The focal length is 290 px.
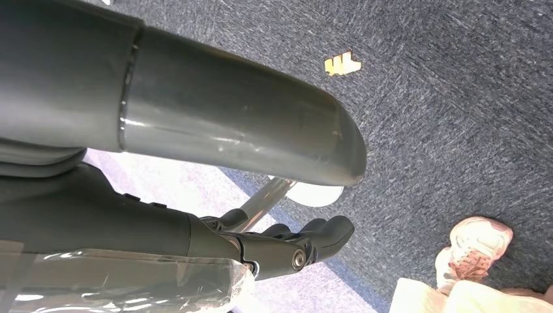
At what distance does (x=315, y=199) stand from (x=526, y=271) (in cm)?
61.7

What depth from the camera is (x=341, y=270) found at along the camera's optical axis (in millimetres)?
1309

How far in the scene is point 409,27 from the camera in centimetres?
59.7

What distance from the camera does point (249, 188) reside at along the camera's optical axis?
1.431m

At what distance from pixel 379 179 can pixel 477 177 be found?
0.834 feet

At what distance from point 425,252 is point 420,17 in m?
0.695

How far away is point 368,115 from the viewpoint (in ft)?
2.539

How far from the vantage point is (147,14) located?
3.841 feet

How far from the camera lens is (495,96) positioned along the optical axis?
0.567 metres

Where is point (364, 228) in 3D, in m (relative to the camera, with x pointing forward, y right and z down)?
(1.039, 0.313, 0.260)

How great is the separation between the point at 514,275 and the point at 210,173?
1300 millimetres

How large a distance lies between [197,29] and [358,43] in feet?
1.993

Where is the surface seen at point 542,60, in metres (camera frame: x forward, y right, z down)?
(0.495, 0.456, -0.163)

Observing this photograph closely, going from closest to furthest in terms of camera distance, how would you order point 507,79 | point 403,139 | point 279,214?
point 507,79, point 403,139, point 279,214

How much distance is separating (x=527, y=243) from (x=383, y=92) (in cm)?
49.4

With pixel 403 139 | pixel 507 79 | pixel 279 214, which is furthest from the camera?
pixel 279 214

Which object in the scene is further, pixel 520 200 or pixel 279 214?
pixel 279 214

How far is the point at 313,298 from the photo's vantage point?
5.446ft

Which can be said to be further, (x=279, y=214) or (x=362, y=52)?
(x=279, y=214)

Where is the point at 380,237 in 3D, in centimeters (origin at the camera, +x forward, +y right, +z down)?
(101.2, 36.2, 28.4)

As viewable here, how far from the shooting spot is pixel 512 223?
2.232 feet

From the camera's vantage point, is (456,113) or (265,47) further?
(265,47)

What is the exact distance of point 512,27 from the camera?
49.7 centimetres
